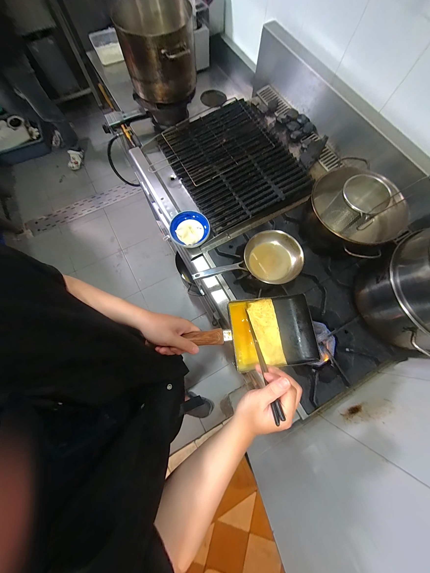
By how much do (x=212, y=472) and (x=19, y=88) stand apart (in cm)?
253.8

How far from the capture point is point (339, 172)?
0.67 meters

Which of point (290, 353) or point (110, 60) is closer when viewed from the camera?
point (290, 353)

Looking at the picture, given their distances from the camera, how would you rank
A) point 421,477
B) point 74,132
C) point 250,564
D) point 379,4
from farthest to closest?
point 74,132 → point 250,564 → point 379,4 → point 421,477

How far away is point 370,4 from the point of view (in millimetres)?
630

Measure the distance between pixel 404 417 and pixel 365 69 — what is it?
1.13 metres

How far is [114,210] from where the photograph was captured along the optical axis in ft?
6.25

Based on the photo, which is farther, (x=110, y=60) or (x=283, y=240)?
(x=110, y=60)

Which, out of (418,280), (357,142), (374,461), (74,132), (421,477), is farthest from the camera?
(74,132)

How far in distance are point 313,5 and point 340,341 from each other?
139.2 centimetres

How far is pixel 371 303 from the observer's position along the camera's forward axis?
2.051 ft

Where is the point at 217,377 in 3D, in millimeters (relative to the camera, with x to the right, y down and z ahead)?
(19, 668, 1429)

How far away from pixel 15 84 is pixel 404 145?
2398 mm

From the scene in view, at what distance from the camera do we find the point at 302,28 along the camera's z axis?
893mm

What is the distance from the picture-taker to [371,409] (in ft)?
1.67

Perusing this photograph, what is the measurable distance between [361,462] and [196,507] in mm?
340

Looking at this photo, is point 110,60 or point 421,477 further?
point 110,60

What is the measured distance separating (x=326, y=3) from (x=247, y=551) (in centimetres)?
278.3

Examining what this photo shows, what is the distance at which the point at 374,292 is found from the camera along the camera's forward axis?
61.5 cm

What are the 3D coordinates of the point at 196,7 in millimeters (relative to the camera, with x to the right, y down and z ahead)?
(-115, -1757, 1225)

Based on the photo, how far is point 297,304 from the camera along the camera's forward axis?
47.0cm

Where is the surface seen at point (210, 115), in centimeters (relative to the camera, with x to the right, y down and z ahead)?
(-2.1, -82.1, 93.2)

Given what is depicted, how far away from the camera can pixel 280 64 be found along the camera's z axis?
1118 mm
